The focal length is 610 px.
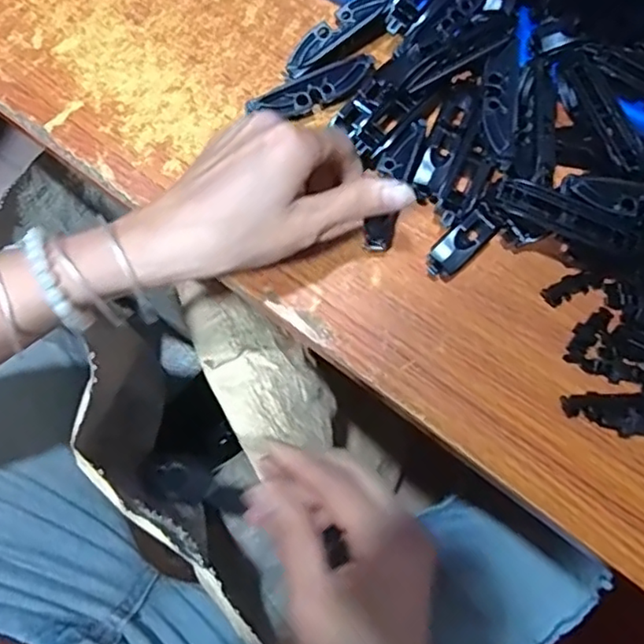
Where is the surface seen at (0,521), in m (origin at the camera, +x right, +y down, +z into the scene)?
(-0.213, 0.130, 0.413)

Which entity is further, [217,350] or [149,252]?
[217,350]

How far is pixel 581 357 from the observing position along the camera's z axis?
0.338m

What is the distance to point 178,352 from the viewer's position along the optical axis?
2.137 ft

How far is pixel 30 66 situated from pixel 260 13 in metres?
0.144

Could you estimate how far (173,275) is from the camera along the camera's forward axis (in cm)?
27.2

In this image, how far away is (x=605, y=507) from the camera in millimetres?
332

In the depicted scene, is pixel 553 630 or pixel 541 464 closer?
pixel 541 464

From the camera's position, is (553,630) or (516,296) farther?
(553,630)

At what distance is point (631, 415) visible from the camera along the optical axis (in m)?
0.328

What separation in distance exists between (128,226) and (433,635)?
39.5 cm

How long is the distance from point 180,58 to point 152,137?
0.178 feet

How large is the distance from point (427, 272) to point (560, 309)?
0.074 m

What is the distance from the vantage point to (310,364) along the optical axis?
0.441m

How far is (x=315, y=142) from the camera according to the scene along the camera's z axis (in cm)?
27.7

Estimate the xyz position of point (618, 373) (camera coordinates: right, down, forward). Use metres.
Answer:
(0.156, 0.025, 0.337)

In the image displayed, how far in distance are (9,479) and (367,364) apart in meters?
0.268

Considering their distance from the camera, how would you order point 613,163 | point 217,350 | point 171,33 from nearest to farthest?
point 613,163 → point 171,33 → point 217,350

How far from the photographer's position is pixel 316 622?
0.845 feet

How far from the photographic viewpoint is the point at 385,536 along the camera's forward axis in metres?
0.260

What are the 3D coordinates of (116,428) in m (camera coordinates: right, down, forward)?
(-0.164, 0.083, 0.493)

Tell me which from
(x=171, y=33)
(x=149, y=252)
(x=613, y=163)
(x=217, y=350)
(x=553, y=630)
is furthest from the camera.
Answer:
(x=553, y=630)

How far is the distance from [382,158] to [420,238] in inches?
1.98
